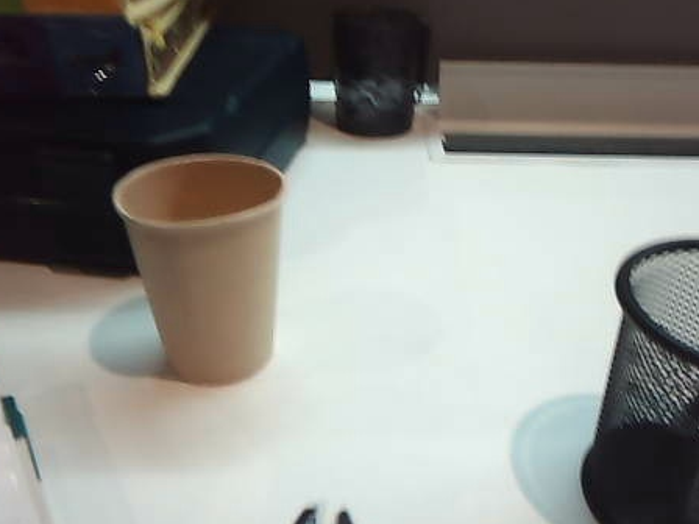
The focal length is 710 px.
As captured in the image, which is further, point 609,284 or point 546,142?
point 546,142

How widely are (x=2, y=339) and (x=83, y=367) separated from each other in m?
0.054

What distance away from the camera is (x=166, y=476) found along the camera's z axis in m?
0.302

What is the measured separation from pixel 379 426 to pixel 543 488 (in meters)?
0.077

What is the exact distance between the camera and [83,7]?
383 millimetres

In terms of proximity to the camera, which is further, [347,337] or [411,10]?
[411,10]

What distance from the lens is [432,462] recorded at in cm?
30.7

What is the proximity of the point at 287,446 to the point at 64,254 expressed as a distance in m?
0.209

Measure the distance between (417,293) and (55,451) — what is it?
8.19 inches

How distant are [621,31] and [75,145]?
521 millimetres

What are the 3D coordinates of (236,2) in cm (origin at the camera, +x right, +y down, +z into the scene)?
(-10.6, -24.4, 67.2)

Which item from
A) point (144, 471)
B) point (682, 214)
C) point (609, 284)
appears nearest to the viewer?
point (144, 471)

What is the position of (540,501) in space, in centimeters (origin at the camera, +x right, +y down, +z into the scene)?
(7.8, 9.8, 28.8)

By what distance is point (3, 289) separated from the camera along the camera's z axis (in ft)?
1.398

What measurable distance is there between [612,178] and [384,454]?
0.363 meters

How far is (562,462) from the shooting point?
30.7 cm

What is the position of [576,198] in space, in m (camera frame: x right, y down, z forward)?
(0.176, -0.049, 0.539)

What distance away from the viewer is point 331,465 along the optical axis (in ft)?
1.006

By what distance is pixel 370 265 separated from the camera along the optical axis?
0.450 metres

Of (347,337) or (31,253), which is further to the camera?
(31,253)

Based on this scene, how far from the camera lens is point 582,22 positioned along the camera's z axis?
0.671 m

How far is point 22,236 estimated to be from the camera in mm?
440

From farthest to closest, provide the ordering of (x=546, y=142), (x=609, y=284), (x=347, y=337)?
1. (x=546, y=142)
2. (x=609, y=284)
3. (x=347, y=337)
